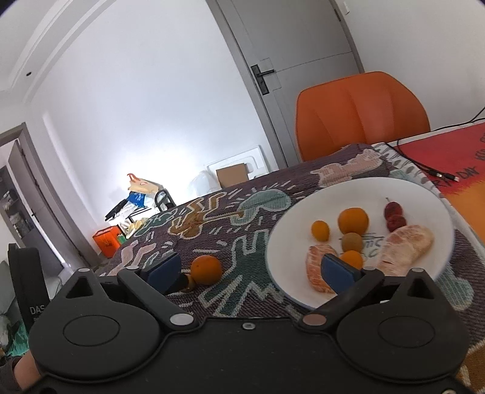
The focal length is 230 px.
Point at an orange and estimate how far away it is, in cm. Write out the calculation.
Pixel: (206, 270)
Edge pixels: (205, 285), (207, 254)
Apparent size = √((207 − 205)² + (285 − 254)²) = 31 px
Actual size ≈ 4.0 cm
Depth = focal length × actual size / apparent size = 230 × 4.0 / 31 = 29.7 cm
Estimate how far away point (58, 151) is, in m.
1.901
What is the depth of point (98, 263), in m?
2.357
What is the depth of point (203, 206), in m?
0.530
